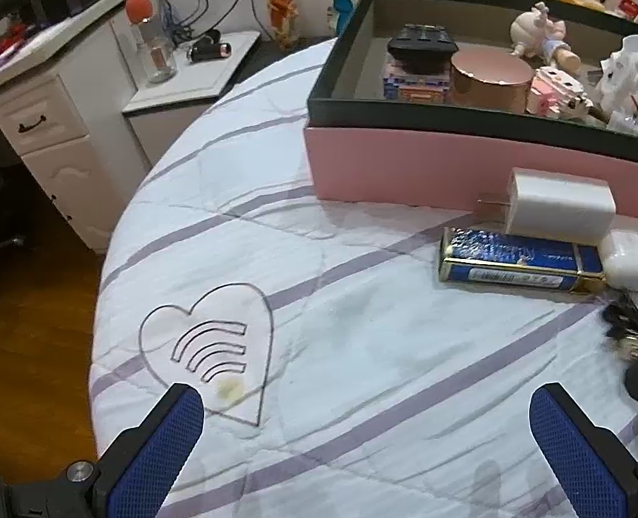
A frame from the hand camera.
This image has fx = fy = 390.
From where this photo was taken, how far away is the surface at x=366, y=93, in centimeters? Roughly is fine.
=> 26
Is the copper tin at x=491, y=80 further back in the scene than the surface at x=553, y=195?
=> Yes
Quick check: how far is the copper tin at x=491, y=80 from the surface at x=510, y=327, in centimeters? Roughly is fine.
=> 12
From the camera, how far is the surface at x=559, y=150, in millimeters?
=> 147
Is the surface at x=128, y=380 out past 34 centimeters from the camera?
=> No
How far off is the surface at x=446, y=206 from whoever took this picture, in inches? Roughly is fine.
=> 8
